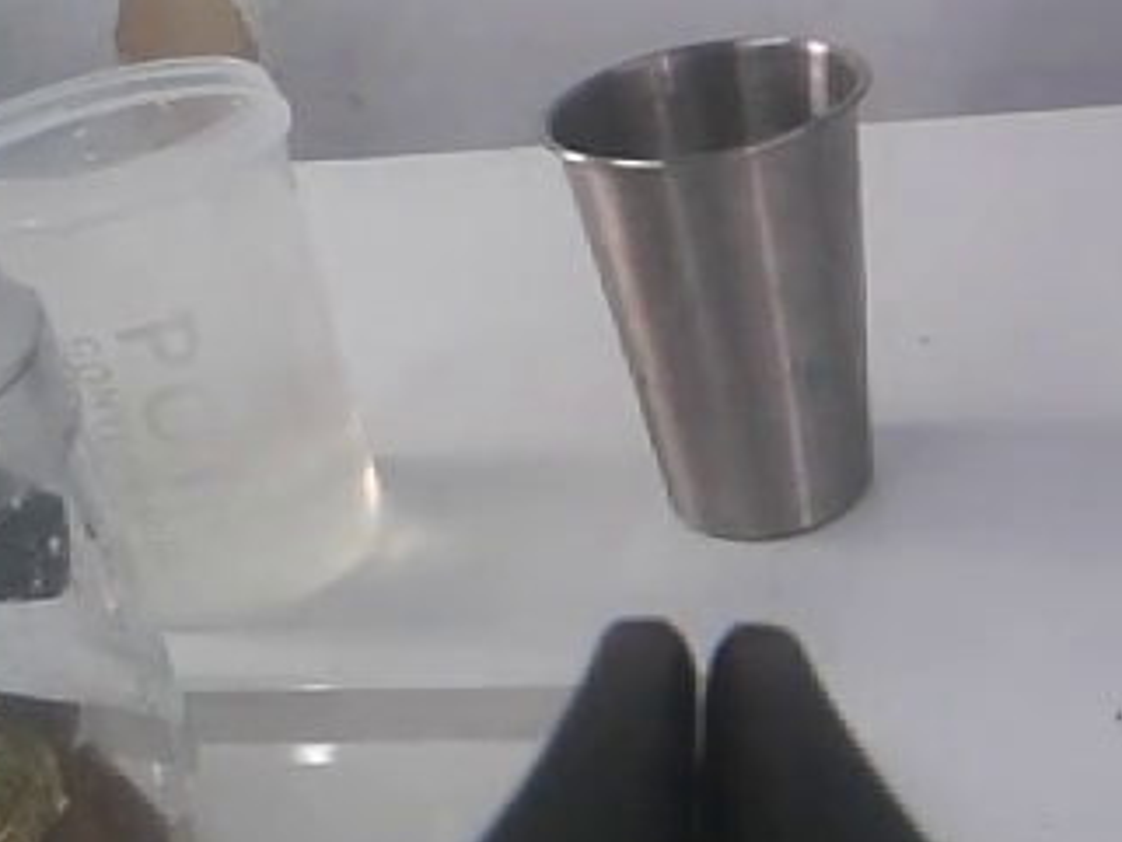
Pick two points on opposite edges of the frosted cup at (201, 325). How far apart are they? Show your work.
True span ≈ 16.7 cm
Edges: (73, 82), (335, 576)
Span in pixels = √((335 − 73)² + (576 − 82)²) = 559 px
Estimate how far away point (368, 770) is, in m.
0.433
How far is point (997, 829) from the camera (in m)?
0.377
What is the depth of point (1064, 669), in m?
0.420
